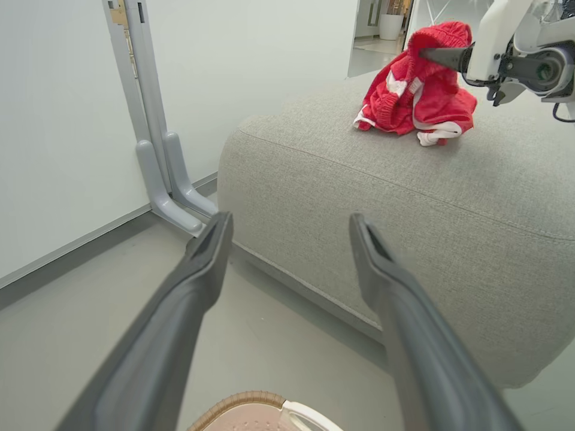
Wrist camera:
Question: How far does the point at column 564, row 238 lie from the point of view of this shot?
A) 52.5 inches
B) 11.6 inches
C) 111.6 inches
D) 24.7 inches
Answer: B) 11.6 inches

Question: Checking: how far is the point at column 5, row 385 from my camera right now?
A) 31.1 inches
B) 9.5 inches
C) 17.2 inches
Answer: C) 17.2 inches

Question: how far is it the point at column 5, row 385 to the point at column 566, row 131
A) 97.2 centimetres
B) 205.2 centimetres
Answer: A) 97.2 centimetres

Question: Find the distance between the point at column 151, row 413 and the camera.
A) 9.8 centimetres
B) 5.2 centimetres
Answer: B) 5.2 centimetres

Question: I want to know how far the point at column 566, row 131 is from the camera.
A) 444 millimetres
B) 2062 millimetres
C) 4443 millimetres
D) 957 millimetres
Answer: A) 444 millimetres

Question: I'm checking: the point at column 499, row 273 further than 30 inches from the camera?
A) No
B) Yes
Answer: A) No

